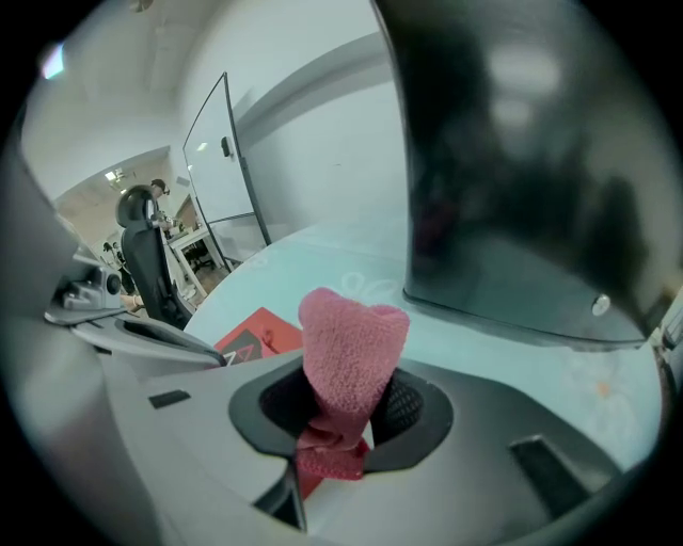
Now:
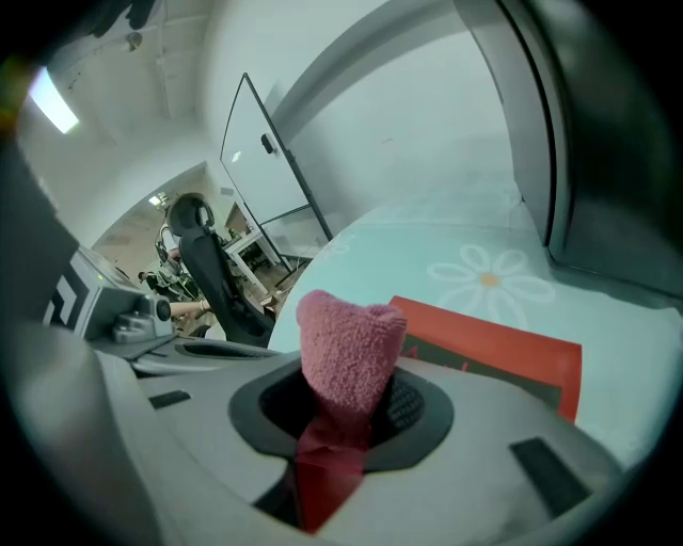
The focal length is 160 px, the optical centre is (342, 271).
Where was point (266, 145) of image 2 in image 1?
[224, 148]
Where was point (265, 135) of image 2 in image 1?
[225, 138]
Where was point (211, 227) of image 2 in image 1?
[155, 222]
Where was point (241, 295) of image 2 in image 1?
[174, 295]
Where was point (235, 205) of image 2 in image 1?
[188, 197]
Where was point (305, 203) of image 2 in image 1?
[251, 210]
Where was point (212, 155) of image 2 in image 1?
[178, 141]
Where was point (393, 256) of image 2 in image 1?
[293, 275]
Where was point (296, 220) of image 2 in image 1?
[244, 224]
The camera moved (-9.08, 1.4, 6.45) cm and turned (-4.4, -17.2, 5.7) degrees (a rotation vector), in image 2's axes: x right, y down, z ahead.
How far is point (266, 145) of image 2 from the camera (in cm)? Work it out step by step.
Same point in image 1: (224, 148)
Lens distortion: too large to triangulate
Estimated depth ≈ 69.7 cm
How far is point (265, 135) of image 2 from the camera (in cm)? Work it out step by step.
Same point in image 1: (225, 138)
Lens distortion: too large to triangulate
Estimated depth ≈ 65.9 cm
